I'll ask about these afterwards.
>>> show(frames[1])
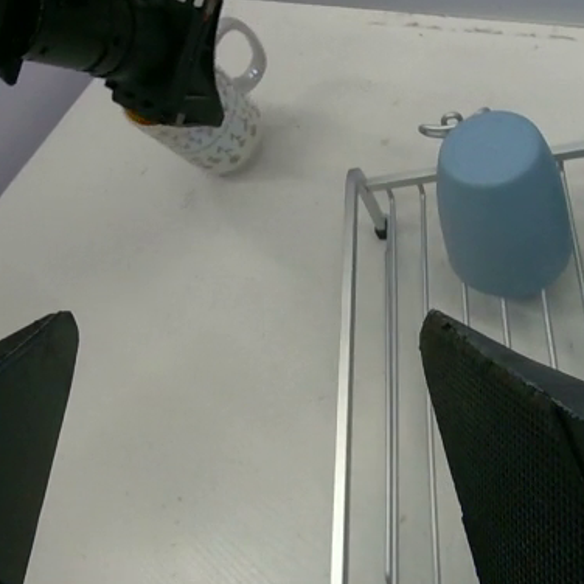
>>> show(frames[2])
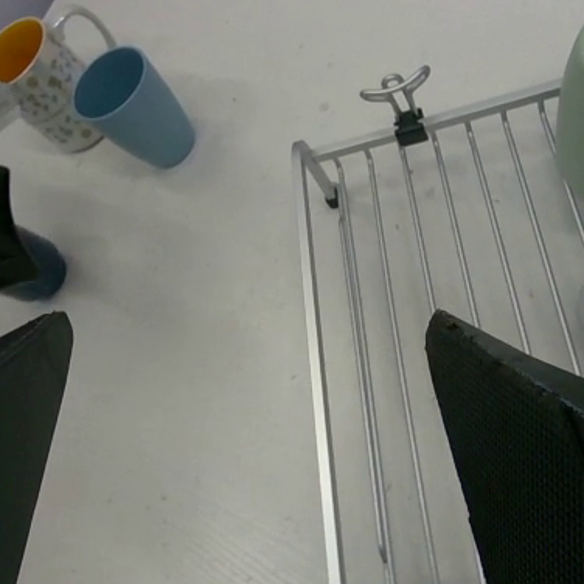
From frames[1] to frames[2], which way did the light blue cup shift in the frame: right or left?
left
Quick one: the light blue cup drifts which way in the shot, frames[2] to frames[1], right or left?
right
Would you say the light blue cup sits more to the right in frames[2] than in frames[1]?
no
